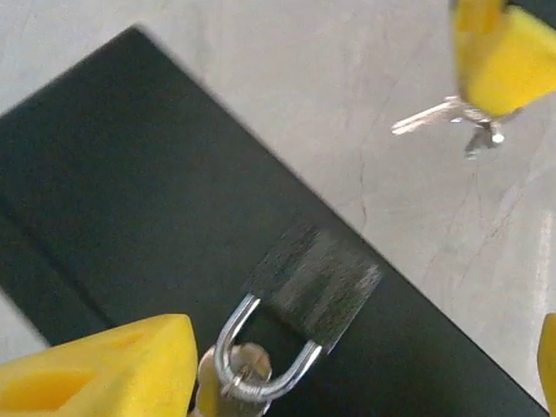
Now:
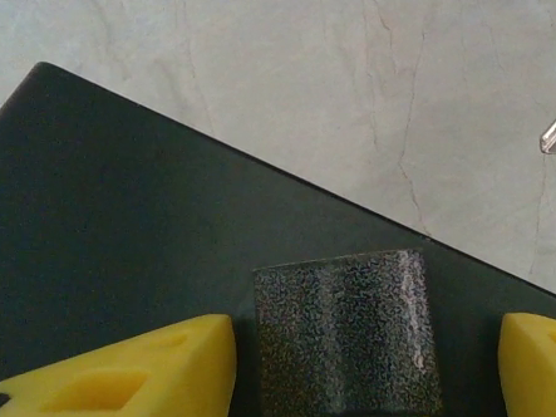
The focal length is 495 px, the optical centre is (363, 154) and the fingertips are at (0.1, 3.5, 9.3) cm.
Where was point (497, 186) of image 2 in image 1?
[429, 188]
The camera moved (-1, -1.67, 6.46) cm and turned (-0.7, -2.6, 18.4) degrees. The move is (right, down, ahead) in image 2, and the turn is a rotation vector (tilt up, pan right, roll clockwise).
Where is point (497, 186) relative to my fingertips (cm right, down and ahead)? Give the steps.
Same point in image 1: (429, 188)
Lens distortion: small
With the camera's turn undone = (429, 188) rotated by (0.7, 2.6, -18.4) degrees = (458, 156)
Disparity in x = 458 - 497 = -39 px
Pixels from centre = 458 - 363 = 95 px
Depth = (focal length · move right - pixels from centre · move ahead) / disparity = (495 · (-1) - 95 · 6.46) / (-39) = (-495 - 613.7) / (-39) = -1108.7 / (-39) = 28.4 cm
Right of the camera = (x - centre x) · depth / focal length = (497 - 363) · 28.4 / 495 = 7.7 cm
Down from the camera = (y - centre y) · depth / focal length = (186 - 154) · 28.4 / 495 = 1.8 cm
From the fingertips = (right, down, depth) - fingertips = (7.7, 1.8, 28.4) - (0.1, 3.5, 9.3) = (7.6, -1.7, 19.1) cm
Between the fingers? no
